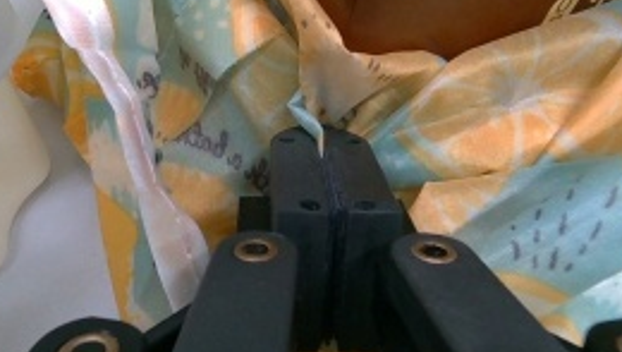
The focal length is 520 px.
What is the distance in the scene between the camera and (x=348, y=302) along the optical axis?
0.09m

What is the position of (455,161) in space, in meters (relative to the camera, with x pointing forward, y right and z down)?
(0.113, 0.031, -0.003)

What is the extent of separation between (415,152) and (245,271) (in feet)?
0.18

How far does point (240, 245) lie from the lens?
75 mm

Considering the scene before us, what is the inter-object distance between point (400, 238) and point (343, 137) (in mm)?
31

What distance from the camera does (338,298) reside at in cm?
8.6

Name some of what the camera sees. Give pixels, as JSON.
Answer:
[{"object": "cloth", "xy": [537, 147]}]

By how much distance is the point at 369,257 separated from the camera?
0.08m

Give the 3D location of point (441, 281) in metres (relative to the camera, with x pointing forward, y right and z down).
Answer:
(0.069, 0.017, 0.014)

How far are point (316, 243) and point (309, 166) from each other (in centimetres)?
1.7

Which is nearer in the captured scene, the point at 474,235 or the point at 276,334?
the point at 276,334

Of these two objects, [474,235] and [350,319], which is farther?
[474,235]

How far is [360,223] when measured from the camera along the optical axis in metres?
0.08

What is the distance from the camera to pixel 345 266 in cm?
8.3

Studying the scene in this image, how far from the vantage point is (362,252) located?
82 mm

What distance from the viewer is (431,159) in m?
0.11
